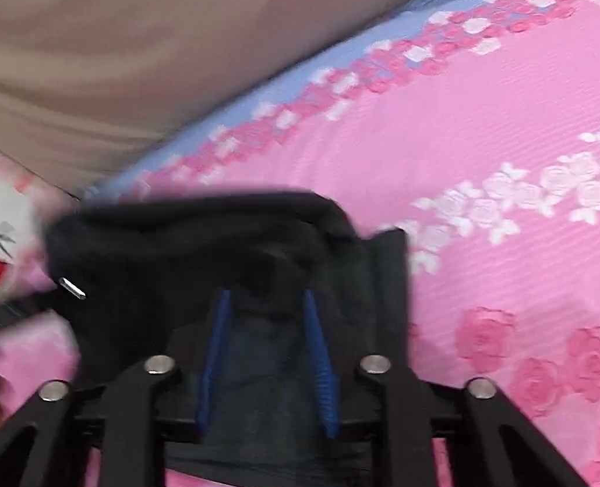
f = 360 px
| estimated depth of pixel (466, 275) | 20.5 cm. |
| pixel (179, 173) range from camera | 53.9 cm. |
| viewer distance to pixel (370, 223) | 27.4 cm. |
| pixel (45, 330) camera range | 46.2 cm. |
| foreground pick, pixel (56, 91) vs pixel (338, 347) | Pixel (338, 347). |
